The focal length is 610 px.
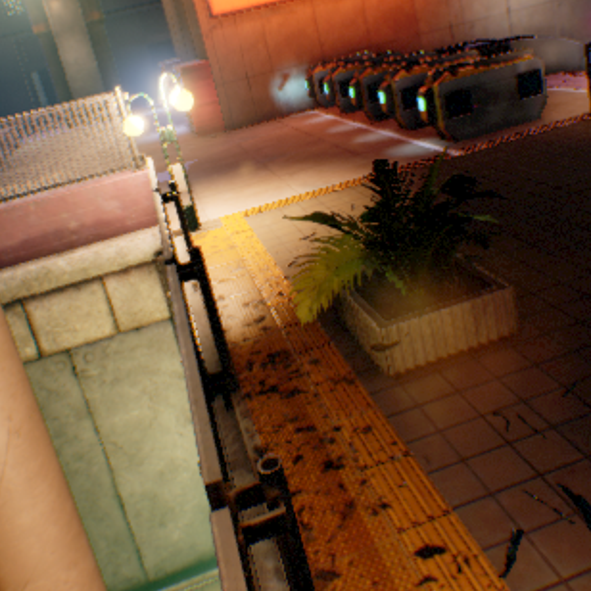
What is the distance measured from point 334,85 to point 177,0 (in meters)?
8.22

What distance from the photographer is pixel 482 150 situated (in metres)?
9.52

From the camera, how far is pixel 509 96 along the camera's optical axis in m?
10.3

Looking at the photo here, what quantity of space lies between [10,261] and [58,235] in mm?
802

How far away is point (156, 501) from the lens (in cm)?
1101

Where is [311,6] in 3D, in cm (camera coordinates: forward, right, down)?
(1617, 47, -815)

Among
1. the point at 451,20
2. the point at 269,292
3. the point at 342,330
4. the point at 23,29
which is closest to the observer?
the point at 342,330

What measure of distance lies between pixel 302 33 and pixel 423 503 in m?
15.4

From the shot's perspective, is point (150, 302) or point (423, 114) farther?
point (423, 114)

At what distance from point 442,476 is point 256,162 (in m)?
9.52

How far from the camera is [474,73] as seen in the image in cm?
995

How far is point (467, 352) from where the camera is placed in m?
4.72

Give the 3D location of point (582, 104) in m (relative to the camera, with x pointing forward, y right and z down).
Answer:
(10.83, 5.14, -3.47)

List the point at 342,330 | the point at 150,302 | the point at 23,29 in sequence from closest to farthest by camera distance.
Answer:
the point at 342,330 < the point at 150,302 < the point at 23,29

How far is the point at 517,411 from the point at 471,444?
1.35 feet

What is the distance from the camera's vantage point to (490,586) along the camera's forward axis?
10.1ft

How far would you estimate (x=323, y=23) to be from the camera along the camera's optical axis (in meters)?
16.4

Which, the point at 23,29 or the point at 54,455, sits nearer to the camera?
the point at 54,455

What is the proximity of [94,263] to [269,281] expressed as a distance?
11.7 feet

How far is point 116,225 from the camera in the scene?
9.24 m

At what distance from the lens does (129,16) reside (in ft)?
121

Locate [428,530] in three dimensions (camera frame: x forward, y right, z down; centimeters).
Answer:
(343, 67, 115)

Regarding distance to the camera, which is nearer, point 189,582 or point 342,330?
point 342,330
